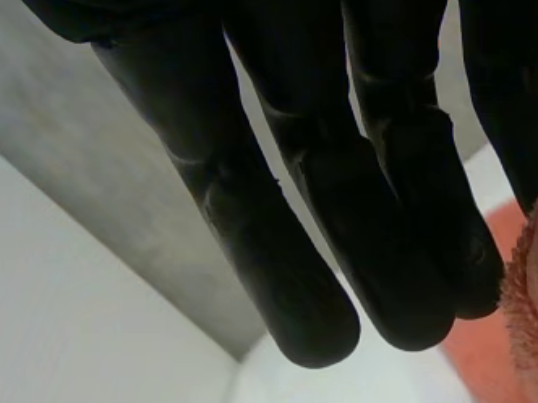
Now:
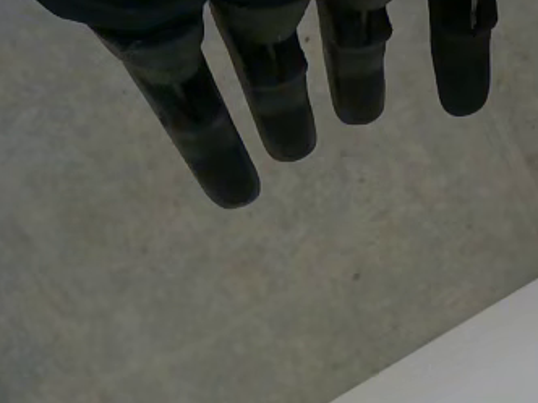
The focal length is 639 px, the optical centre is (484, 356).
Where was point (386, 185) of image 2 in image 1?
out of view
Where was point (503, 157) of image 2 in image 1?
out of view
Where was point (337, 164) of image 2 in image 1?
out of view
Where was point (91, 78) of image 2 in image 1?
out of view
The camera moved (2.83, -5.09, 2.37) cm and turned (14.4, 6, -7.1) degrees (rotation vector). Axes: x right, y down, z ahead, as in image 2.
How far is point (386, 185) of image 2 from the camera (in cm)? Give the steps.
Match in image 1: out of view, so can't triangulate
Depth ≈ 65.0 cm
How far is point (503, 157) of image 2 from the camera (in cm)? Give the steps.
Match in image 1: out of view, so can't triangulate
Depth ≈ 67.8 cm
